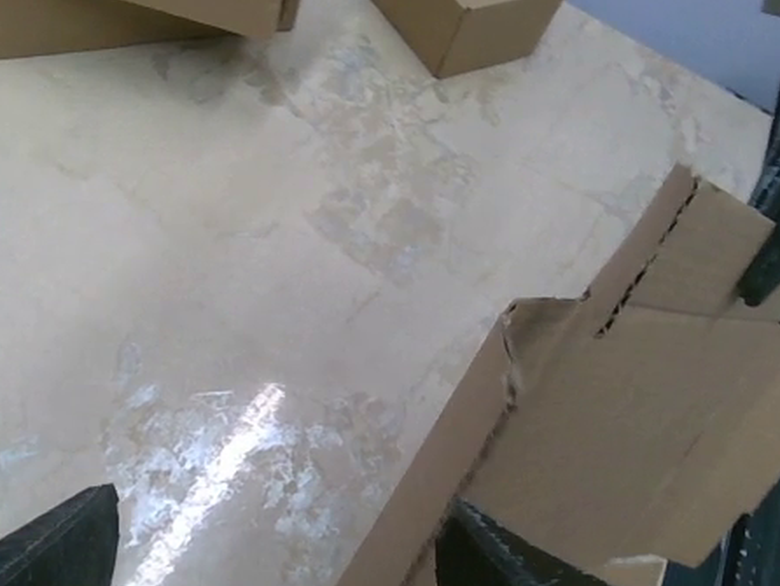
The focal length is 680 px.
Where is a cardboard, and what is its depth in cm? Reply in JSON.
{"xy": [37, 18], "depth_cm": 44.4}
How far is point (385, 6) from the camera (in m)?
0.558
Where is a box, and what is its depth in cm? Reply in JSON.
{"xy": [467, 18], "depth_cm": 49.9}
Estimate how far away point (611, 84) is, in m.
0.589
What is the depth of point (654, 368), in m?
0.191
